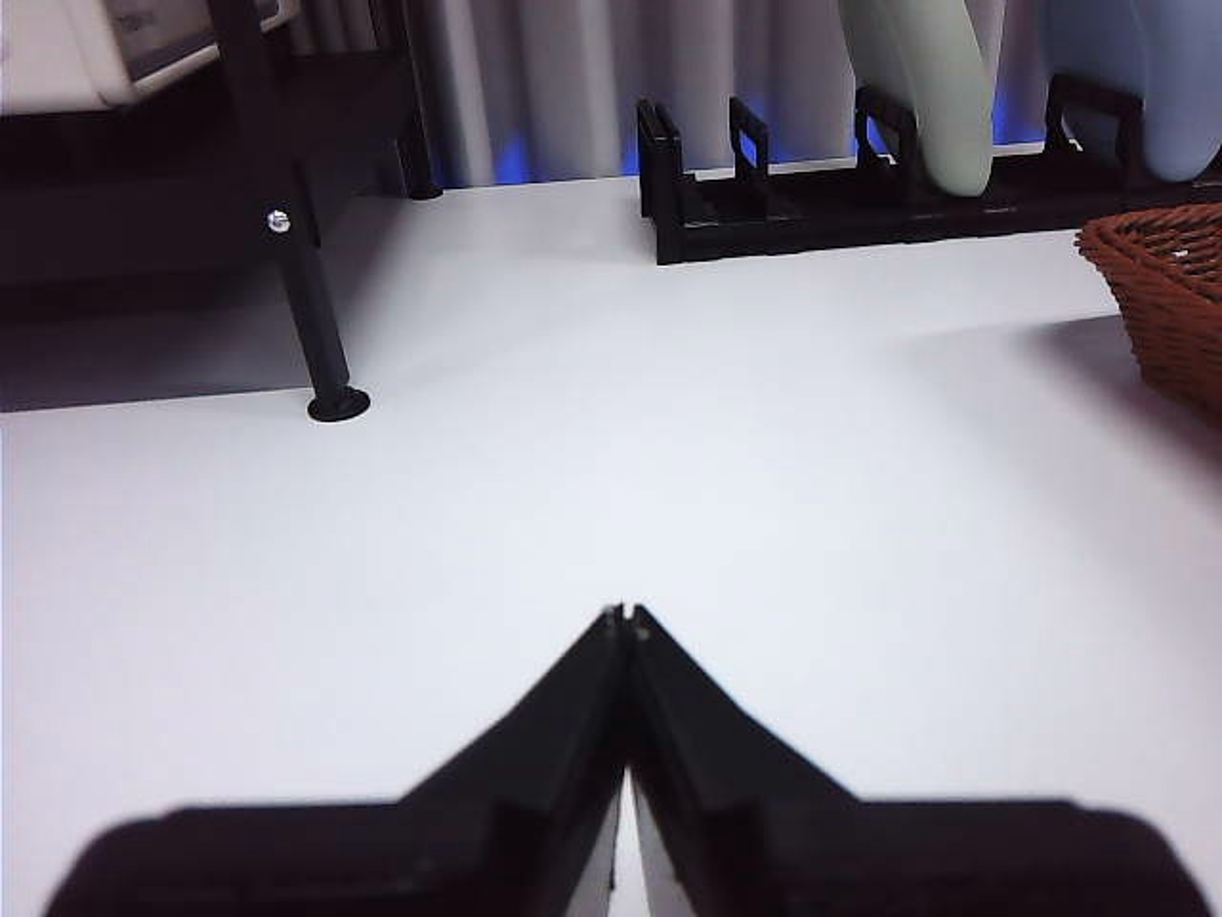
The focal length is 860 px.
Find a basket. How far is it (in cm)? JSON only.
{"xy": [1177, 348], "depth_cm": 36.1}
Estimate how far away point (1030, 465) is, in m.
0.351
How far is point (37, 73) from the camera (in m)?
0.335
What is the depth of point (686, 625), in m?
0.285
